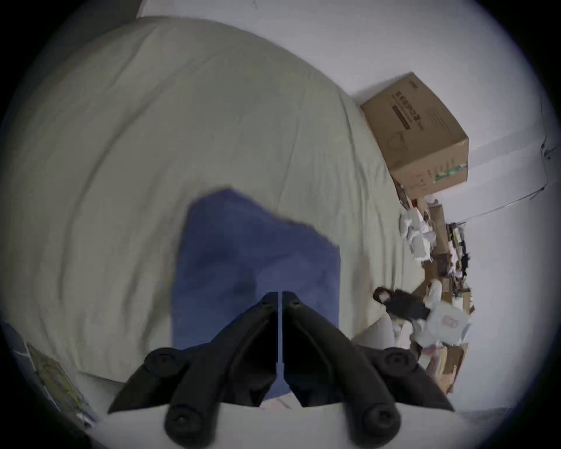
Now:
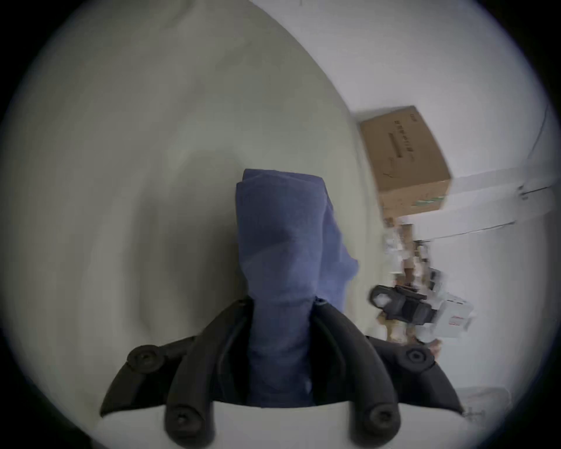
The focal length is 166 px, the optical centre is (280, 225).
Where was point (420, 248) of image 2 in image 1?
[455, 231]
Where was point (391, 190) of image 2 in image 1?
[404, 165]
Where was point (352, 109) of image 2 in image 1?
[350, 92]
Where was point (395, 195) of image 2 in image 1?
[412, 171]
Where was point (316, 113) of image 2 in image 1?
[285, 92]
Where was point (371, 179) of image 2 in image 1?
[383, 157]
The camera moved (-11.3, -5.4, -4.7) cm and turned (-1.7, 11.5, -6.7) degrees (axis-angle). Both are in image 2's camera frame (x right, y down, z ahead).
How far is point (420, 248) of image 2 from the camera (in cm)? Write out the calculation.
Match in image 1: (455, 231)
Lens distortion: too large to triangulate
Depth by eye: about 213.1 cm
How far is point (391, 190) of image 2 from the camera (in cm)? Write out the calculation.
Match in image 1: (404, 165)
Lens distortion: too large to triangulate
Depth by eye: about 80.2 cm
